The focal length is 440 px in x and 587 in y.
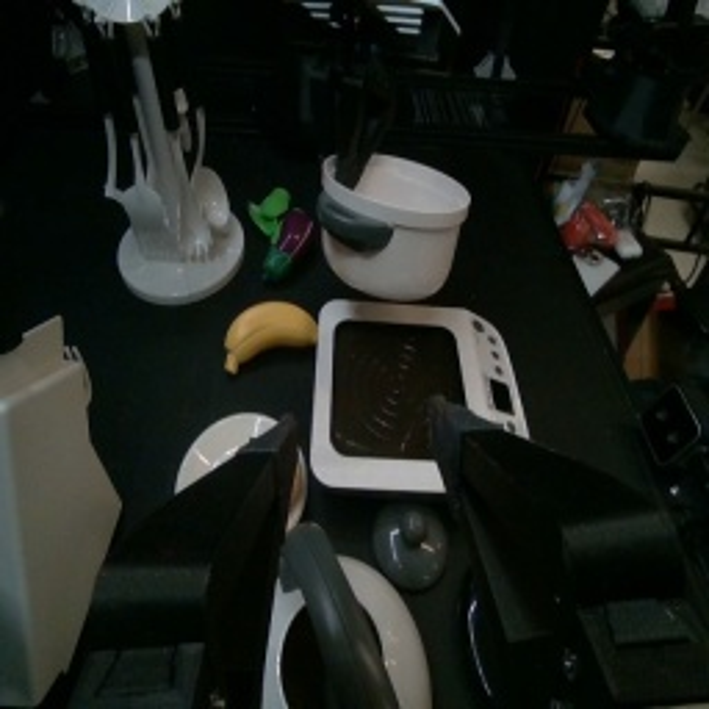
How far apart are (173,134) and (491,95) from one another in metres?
0.686

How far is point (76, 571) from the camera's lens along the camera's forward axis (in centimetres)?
27.7

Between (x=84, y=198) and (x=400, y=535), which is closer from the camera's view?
(x=400, y=535)

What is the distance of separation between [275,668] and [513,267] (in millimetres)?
476

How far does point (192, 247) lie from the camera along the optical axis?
1.623 ft

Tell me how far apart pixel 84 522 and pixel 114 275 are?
0.941 ft

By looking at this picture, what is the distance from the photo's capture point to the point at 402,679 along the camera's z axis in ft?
0.806

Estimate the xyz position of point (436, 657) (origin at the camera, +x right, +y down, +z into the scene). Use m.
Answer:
(0.056, 0.157, 0.301)

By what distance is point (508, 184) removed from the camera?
2.211ft

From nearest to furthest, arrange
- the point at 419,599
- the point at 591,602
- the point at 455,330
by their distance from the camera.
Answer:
1. the point at 591,602
2. the point at 419,599
3. the point at 455,330

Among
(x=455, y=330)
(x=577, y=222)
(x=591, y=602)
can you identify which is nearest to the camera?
(x=591, y=602)

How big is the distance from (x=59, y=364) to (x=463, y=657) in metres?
0.301

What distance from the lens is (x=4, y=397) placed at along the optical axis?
0.711 ft

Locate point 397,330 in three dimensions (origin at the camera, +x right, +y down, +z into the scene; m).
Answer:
(0.042, -0.020, 0.436)

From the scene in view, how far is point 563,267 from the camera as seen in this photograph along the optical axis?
0.576 metres

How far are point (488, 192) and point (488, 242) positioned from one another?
9.7cm

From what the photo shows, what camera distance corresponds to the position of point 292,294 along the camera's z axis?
0.508 meters

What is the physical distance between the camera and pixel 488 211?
630 millimetres

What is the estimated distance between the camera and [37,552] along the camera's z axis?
0.789ft

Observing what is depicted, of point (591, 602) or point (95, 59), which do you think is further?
point (95, 59)

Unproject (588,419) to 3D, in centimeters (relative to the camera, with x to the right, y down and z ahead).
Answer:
(24.0, 4.8, 44.5)

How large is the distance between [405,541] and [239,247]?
1.105 feet
